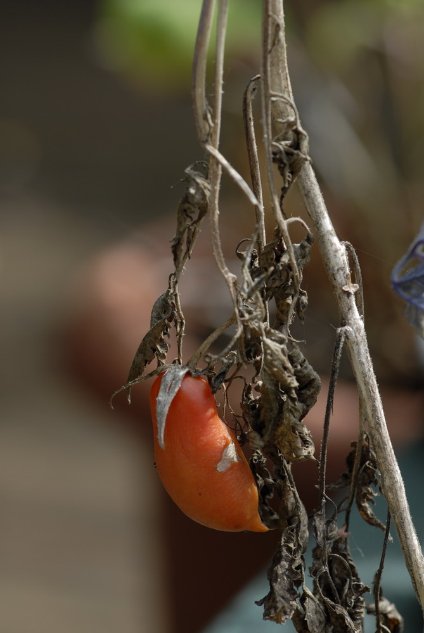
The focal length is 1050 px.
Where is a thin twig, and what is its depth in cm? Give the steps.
Position in the image: (254, 159)
Endpoints: (250, 80), (260, 253)
Span in pixels = sqrt((260 - 250)^2 + (253 - 80)^2) = 173 px
True span ≈ 5.4 cm
Distance = focal length * true span / span in pixels = 1050 * 5.4 / 173 = 32.8 cm
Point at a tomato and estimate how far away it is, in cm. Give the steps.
Position in the image: (205, 461)
Endpoints: (161, 374), (236, 531)
Span in pixels = sqrt((236 - 161)^2 + (531 - 374)^2) = 174 px
True span ≈ 5.5 cm
Distance = focal length * true span / span in pixels = 1050 * 5.5 / 174 = 33.2 cm
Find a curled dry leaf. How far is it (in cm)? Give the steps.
Position in the image: (190, 216)
Endpoints: (177, 276), (199, 172)
Span in pixels = sqrt((199 - 177)^2 + (276 - 172)^2) = 106 px
True span ≈ 3.2 cm
Distance = focal length * true span / span in pixels = 1050 * 3.2 / 106 = 31.7 cm
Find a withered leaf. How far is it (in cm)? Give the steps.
Position in the image: (297, 411)
Endpoints: (292, 460), (300, 350)
Span in pixels = sqrt((300 - 292)^2 + (460 - 350)^2) = 110 px
True span ≈ 3.4 cm
Distance = focal length * true span / span in pixels = 1050 * 3.4 / 110 = 32.5 cm
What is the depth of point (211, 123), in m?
0.305
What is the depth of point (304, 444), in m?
0.330
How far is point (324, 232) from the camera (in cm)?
31.6
